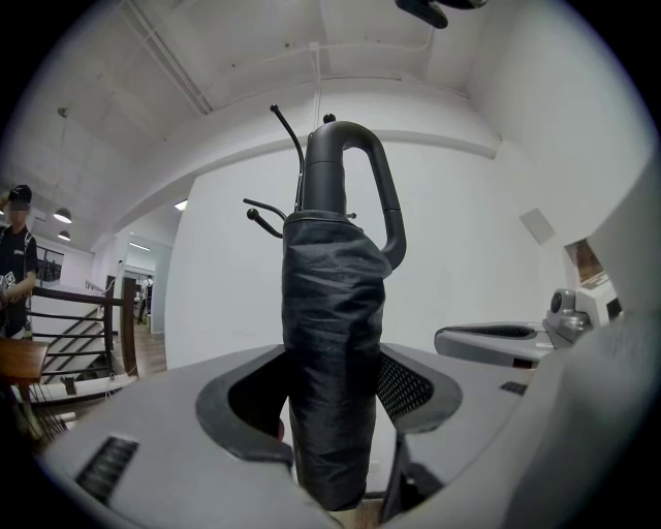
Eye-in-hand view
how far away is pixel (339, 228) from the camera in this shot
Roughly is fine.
I'd estimate 82 mm.
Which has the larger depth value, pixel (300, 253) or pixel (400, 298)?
pixel (400, 298)
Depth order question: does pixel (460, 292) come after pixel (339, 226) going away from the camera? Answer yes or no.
Yes
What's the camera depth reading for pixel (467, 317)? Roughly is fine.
Depth: 524 mm.
